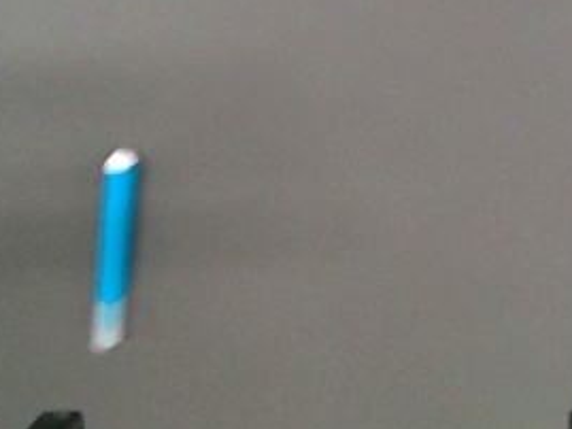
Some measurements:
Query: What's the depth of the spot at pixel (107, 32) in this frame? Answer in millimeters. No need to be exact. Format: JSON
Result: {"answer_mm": 444}
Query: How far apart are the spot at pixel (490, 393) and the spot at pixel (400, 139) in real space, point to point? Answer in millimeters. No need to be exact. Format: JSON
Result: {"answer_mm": 190}
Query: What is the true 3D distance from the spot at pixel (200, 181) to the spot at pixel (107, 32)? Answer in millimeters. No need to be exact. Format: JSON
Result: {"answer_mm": 98}
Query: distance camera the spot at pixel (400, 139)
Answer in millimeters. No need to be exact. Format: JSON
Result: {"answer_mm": 459}
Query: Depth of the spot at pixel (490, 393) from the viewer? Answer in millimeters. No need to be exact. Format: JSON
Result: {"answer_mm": 536}
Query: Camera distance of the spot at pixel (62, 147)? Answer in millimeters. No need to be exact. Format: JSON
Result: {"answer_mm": 478}
